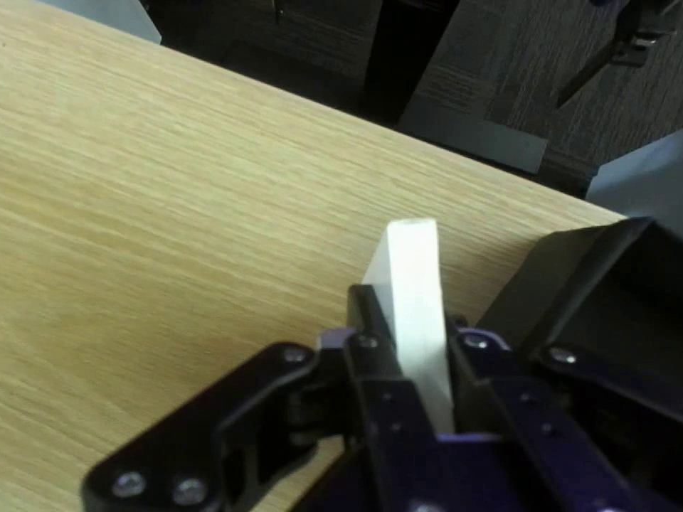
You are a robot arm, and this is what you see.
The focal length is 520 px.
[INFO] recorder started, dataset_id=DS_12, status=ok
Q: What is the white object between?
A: The white object is between the black fingers of the gripper.
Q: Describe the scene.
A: A black gripper reaches in from the bottom of the view and has a white block-like object between its fingers, above a light wood-grain table. A black open container is at the right. Beyond the table edge there is a dark floor with some grey and black items.
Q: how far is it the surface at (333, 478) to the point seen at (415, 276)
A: 66 mm
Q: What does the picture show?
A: It shows a black gripper with a white block-like object between its fingers, over a light wooden table beside a black container.
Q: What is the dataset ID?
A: DS_12
